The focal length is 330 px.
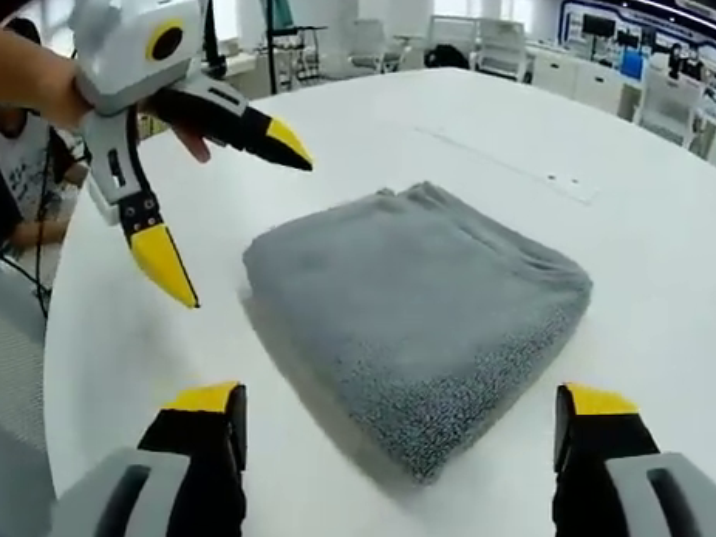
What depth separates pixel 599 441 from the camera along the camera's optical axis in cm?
5.9

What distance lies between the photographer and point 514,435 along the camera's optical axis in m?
0.149

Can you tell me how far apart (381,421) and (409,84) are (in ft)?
2.766

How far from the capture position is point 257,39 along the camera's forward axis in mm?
3559

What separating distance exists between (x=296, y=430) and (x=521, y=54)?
116.43 inches

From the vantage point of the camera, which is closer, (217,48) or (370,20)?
(217,48)

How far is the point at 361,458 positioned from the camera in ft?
0.497

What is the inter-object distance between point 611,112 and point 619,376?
2550 millimetres

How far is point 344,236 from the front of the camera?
8.96 inches

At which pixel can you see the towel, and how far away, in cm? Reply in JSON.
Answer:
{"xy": [421, 300], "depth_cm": 17.9}

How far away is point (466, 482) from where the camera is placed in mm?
135

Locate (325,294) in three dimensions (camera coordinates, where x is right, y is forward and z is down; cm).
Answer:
(-1.9, 18.8, 1.5)

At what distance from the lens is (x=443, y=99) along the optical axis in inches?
24.81

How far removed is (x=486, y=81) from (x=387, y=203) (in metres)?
0.836

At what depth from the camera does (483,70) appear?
231.2cm

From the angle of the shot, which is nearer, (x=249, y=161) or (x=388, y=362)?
(x=388, y=362)

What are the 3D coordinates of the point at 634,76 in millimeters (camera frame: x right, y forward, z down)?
(2437, 1756, -1692)

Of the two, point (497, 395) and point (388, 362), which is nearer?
point (497, 395)

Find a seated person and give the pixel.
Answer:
(11,177)
